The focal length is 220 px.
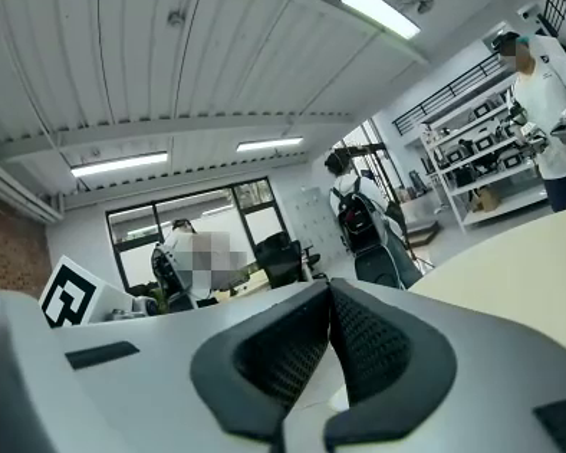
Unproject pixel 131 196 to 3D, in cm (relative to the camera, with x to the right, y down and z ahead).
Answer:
(-304.9, -45.8, 407.8)

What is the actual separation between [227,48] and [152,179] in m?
3.215

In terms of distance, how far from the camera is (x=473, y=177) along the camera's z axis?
249.8 cm

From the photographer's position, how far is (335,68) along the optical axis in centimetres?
247.4

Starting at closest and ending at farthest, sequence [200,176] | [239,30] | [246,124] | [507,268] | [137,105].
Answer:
[507,268]
[239,30]
[137,105]
[246,124]
[200,176]

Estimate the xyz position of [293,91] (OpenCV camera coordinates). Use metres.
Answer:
(0.098, -1.972, 2.814)

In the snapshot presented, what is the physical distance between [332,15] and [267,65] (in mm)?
1006

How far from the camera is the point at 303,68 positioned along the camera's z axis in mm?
2333

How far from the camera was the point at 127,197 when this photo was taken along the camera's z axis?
4.036 meters

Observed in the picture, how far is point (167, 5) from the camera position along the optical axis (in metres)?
1.067

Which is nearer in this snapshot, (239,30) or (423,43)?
(239,30)

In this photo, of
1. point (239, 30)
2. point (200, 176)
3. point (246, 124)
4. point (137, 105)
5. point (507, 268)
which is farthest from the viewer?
point (200, 176)

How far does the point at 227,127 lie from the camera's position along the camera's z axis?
291.9 cm

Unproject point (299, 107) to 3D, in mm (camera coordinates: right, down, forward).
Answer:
(228, -2019, 3346)

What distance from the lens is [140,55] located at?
1.451m

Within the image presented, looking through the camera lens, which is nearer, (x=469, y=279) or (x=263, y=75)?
(x=469, y=279)

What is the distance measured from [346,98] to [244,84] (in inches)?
84.00

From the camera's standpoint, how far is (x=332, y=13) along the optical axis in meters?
1.310

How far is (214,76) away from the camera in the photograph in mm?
2074

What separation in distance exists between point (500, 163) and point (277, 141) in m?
3.572

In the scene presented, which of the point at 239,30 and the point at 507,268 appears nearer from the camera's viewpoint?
the point at 507,268

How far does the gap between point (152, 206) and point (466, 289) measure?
496.7 centimetres

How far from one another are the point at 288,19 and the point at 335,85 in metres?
1.698
